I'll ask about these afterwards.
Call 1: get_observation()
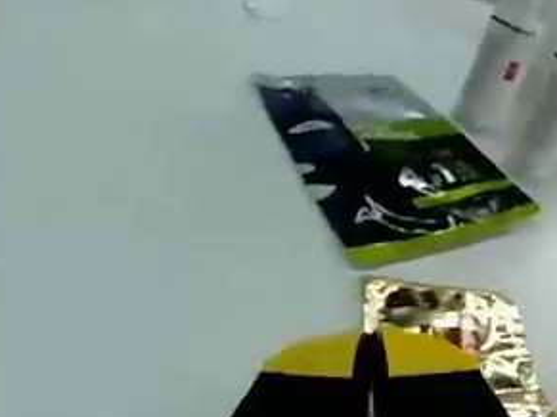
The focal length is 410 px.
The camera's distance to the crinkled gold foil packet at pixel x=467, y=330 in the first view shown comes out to 0.13m.
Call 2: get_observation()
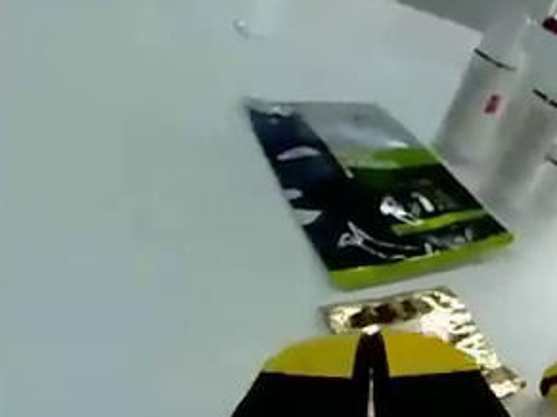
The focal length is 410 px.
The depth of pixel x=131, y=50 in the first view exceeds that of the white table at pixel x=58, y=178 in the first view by 0.10m.
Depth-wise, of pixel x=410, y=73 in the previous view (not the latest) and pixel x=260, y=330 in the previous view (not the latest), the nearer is pixel x=260, y=330 in the previous view (not the latest).
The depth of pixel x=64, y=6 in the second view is 0.33m.
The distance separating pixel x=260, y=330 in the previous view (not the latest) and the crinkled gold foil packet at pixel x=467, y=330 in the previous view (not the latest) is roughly 0.07m.
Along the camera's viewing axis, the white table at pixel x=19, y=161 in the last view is 0.17m out.
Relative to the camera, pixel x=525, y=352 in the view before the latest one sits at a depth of 0.13m.
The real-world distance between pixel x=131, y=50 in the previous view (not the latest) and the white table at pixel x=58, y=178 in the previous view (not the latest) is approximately 0.14m.
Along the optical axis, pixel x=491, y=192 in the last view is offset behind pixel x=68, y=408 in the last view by 0.15m.
